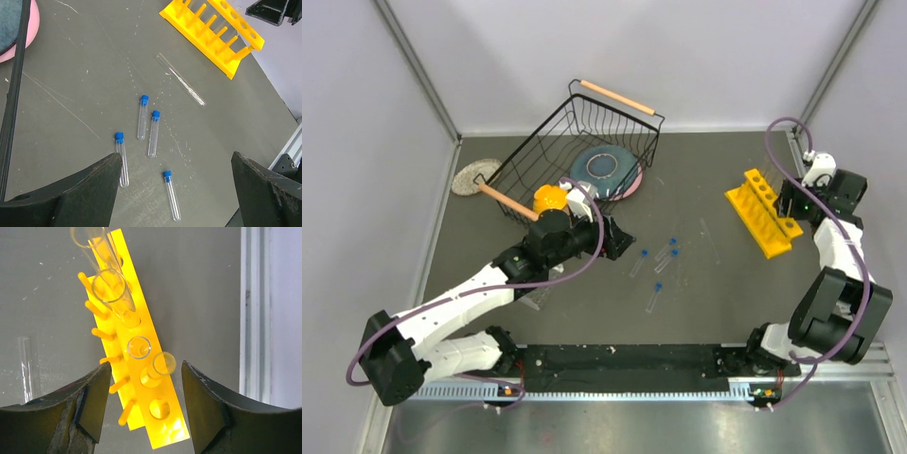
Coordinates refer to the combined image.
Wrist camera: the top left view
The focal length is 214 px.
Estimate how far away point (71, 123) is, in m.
0.326
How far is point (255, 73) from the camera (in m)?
0.618
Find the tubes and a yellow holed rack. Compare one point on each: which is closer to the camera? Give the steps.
Tubes: at (153, 133), depth ≈ 38.8 cm
Yellow holed rack: at (212, 32), depth ≈ 55.2 cm
Depths: 38.8 < 55.2
Closer to the camera: tubes
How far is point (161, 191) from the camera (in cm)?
36.3
